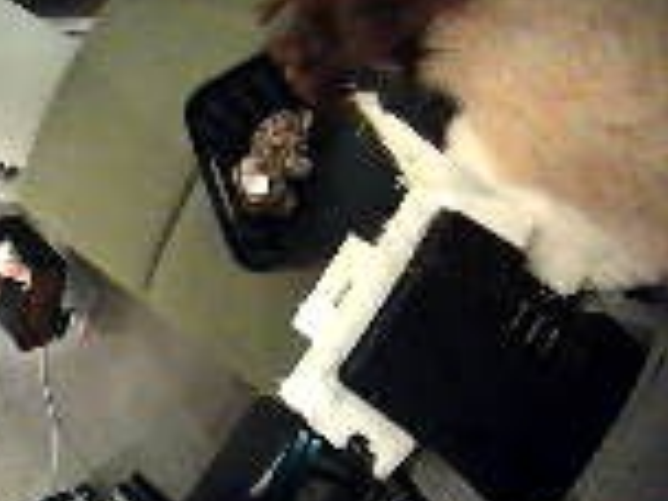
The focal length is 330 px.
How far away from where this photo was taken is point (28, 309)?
0.785 metres

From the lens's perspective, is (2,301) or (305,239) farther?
(2,301)

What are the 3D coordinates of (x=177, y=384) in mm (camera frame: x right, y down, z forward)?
(-567, 498, 1061)

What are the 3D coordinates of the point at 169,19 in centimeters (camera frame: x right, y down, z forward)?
(-35.1, -57.8, 64.9)

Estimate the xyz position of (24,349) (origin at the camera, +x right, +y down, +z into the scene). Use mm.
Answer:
(-1106, 330, 810)

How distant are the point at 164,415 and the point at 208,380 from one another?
0.860 ft

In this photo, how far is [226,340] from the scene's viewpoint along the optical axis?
55.6cm

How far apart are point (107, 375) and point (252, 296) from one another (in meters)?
1.047

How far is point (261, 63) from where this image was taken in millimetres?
457

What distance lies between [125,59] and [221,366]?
999 mm

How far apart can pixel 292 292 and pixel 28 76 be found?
1.142 meters

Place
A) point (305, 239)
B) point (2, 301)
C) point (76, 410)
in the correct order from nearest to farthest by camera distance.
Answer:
point (305, 239) < point (2, 301) < point (76, 410)

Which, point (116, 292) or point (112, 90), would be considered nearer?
point (112, 90)

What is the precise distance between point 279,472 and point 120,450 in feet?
3.663

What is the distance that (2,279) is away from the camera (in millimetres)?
889

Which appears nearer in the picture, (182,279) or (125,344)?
(182,279)

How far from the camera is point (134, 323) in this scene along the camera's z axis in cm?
110.4

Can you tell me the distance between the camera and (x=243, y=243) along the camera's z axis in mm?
454

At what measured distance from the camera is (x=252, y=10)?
622 millimetres

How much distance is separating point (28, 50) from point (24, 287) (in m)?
0.867

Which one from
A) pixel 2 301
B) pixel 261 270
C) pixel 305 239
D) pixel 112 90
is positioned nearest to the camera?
pixel 261 270

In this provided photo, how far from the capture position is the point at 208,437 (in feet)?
3.372

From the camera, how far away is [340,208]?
0.542 meters
